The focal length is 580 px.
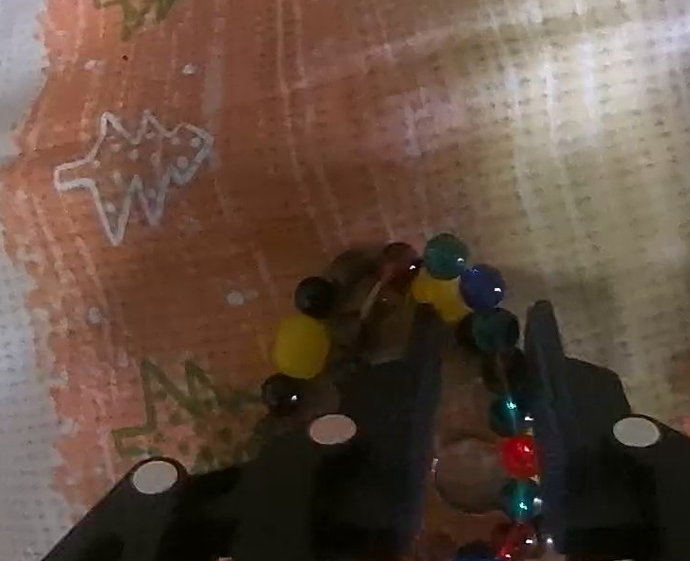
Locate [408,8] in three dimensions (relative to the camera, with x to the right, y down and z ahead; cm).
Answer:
(1.3, -6.4, 12.7)

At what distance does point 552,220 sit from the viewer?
125 millimetres

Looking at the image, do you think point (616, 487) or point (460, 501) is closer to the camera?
point (616, 487)

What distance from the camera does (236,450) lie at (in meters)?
0.132

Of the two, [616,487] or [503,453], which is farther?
[503,453]

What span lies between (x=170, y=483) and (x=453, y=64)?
0.103 metres

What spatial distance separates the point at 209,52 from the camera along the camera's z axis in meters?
0.141

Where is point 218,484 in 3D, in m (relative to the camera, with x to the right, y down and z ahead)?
(-0.020, 0.030, 0.082)

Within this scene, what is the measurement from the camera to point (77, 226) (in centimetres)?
13.4

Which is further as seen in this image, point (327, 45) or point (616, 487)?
point (327, 45)

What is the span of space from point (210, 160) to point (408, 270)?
0.168 feet

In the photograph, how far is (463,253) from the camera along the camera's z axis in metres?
0.122

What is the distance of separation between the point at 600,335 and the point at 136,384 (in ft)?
0.363

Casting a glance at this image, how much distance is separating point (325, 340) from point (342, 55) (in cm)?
6.6

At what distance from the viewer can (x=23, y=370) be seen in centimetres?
13.9

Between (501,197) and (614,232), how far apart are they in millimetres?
28

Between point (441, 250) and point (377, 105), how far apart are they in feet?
0.117

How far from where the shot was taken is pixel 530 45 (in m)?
0.119

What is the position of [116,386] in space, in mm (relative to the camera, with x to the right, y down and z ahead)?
(-58, 28, 136)

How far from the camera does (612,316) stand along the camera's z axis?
122mm

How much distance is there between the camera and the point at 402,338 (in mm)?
126
